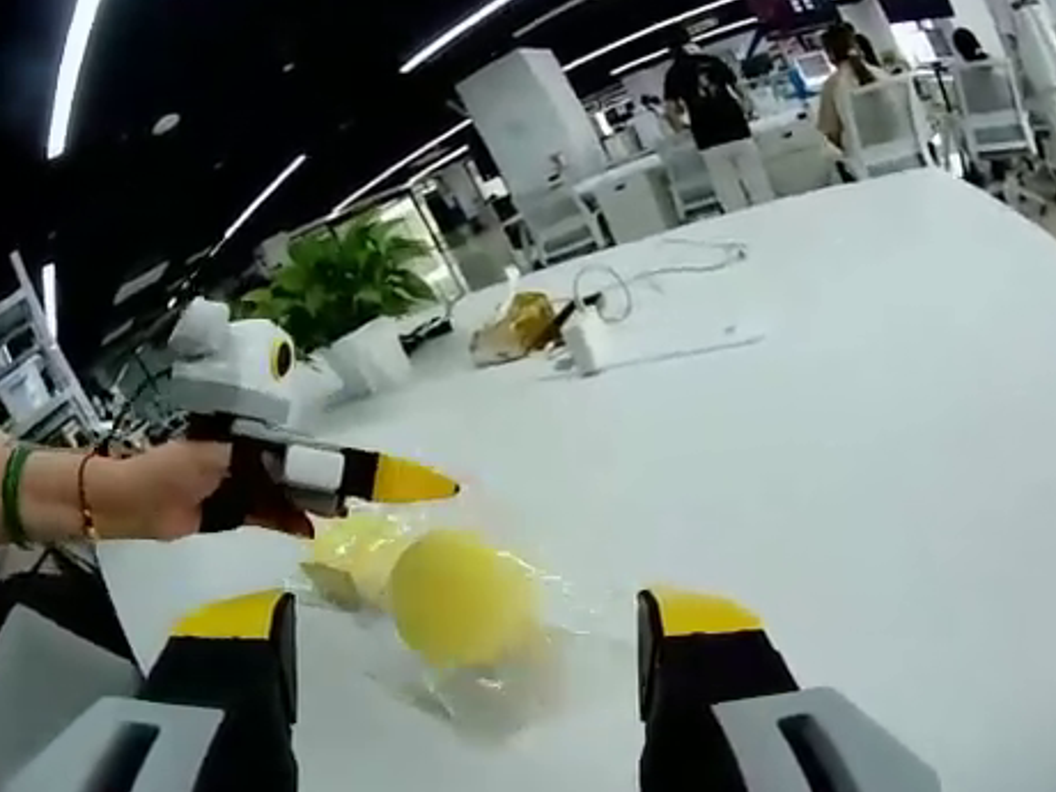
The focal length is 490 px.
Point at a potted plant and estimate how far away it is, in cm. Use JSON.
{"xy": [340, 290], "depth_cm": 85.2}
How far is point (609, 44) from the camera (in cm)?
472.0
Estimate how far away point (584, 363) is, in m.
0.559
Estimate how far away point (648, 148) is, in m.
4.732
